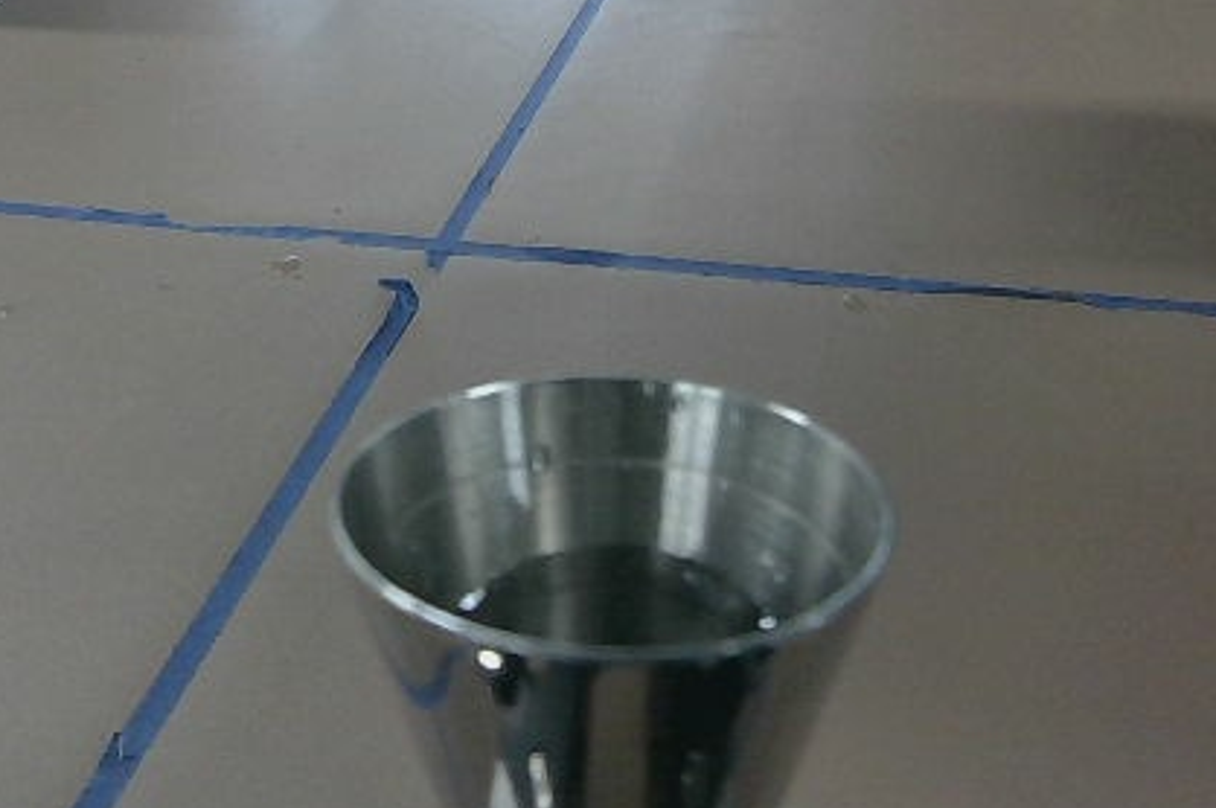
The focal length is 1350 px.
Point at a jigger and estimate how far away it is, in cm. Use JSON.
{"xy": [615, 571], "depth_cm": 19.8}
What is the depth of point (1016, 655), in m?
0.358
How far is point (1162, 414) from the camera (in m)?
0.439
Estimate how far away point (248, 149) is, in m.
0.663
